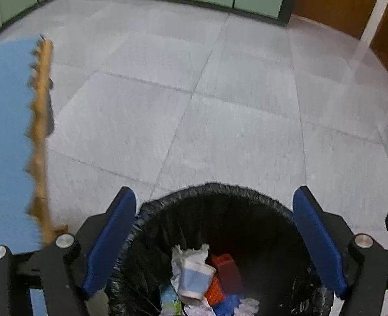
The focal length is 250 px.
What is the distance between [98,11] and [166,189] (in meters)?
1.552

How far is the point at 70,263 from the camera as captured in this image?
0.248ft

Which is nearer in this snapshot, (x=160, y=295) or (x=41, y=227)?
(x=41, y=227)

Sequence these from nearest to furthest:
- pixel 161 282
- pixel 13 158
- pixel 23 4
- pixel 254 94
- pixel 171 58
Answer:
1. pixel 13 158
2. pixel 161 282
3. pixel 254 94
4. pixel 171 58
5. pixel 23 4

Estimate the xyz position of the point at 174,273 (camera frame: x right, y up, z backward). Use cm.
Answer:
(-4.2, -22.2, -45.3)

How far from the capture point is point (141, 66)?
111.6 centimetres

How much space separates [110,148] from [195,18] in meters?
1.247

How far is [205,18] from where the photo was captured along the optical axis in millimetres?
1606

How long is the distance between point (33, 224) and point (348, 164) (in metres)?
1.017

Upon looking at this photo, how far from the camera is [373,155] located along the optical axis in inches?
35.76

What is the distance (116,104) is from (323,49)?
150.1cm

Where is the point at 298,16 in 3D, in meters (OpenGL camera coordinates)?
(1.005, 1.349, -2.012)

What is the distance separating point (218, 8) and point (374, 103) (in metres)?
1.346

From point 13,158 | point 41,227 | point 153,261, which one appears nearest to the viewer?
point 41,227

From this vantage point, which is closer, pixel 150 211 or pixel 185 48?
pixel 150 211

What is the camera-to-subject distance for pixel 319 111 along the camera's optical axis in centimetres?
105.3

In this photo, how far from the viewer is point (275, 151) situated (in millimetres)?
869

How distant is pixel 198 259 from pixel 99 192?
374 mm

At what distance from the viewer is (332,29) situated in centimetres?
195.2

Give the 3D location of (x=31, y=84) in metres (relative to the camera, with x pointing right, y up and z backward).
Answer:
(-0.162, 0.065, -0.204)

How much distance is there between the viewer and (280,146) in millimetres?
888

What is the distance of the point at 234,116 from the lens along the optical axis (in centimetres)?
96.3

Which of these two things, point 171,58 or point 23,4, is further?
point 23,4
